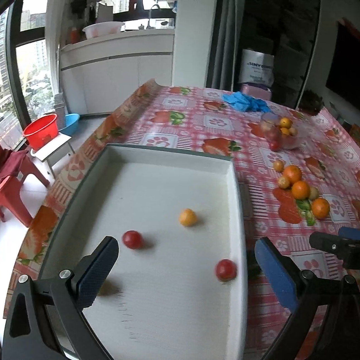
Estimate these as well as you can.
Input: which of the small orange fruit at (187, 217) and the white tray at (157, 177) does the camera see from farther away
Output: white tray
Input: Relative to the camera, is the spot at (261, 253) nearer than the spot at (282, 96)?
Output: yep
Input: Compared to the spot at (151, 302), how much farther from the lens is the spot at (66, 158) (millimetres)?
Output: 1000
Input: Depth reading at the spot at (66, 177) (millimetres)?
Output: 220
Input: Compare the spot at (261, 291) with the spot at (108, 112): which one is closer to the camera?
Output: spot at (261, 291)
